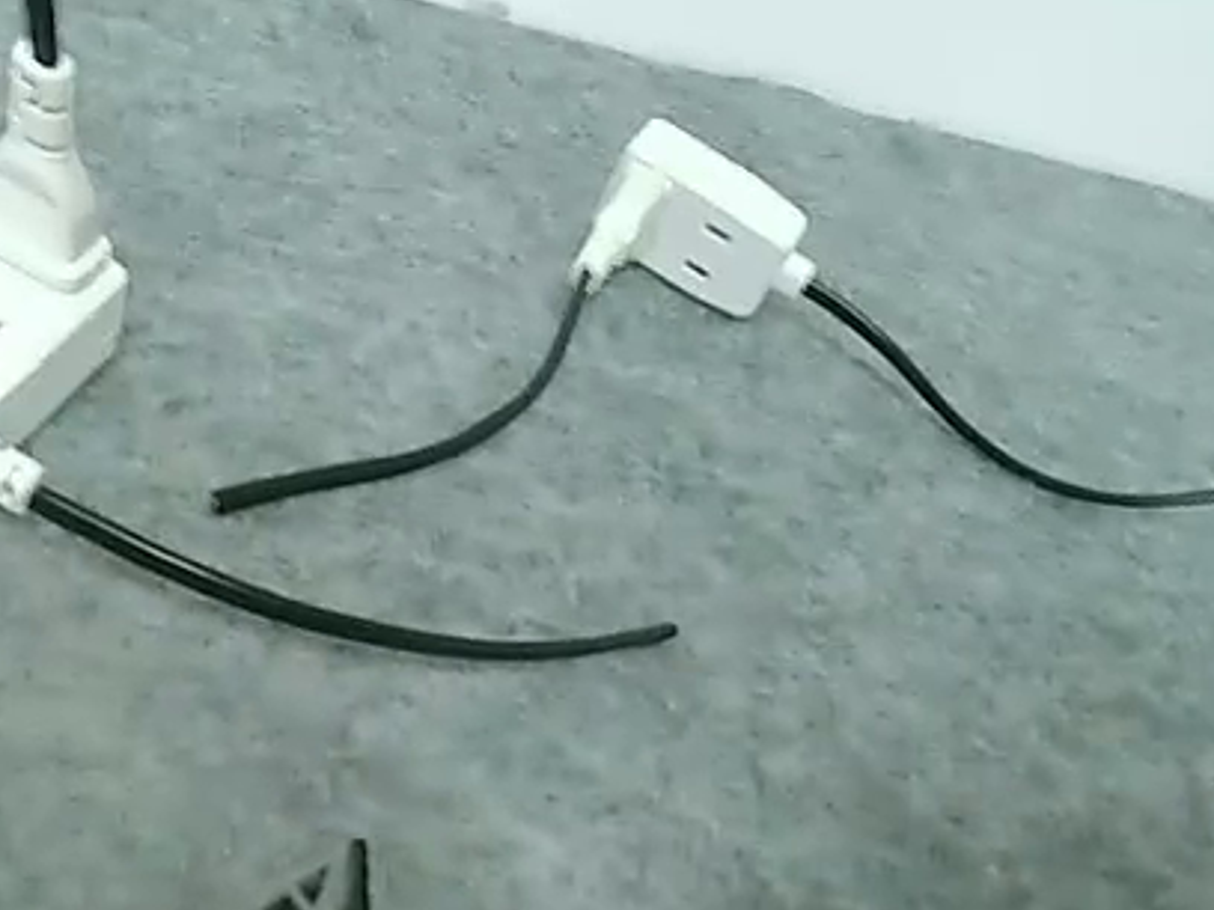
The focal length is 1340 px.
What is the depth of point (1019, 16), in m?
0.471
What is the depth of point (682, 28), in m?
0.442
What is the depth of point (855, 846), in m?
0.251
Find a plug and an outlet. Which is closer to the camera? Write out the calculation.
Plug: at (685, 215), depth ≈ 34.1 cm
Outlet: at (4, 343), depth ≈ 22.4 cm
Depths: 22.4 < 34.1
Answer: outlet
